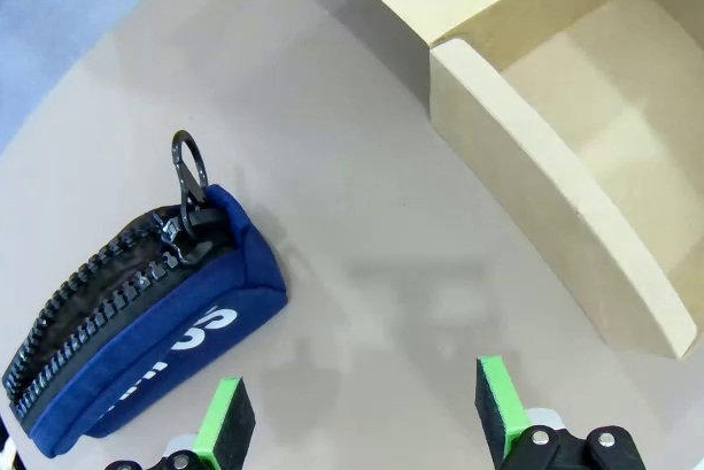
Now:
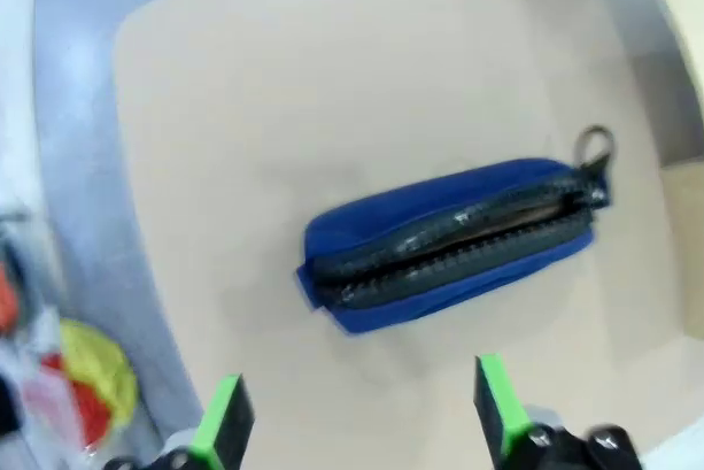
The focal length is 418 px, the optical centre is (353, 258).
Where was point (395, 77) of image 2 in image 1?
[91, 184]
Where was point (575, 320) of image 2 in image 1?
[369, 392]
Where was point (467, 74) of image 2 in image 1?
[148, 144]
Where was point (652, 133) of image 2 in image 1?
[418, 77]
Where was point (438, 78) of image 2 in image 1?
[123, 165]
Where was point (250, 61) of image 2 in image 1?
[9, 220]
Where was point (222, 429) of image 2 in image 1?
on the gripper
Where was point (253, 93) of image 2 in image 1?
[13, 248]
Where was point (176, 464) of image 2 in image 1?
on the gripper
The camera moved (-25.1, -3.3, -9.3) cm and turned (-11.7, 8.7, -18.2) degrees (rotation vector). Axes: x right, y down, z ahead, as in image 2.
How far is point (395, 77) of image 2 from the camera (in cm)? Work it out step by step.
In image 1: (91, 184)
Lens distortion: too large to triangulate
Depth ≈ 32.6 cm
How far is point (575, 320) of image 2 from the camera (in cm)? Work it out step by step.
In image 1: (369, 392)
Lens distortion: too large to triangulate
Depth ≈ 34.6 cm
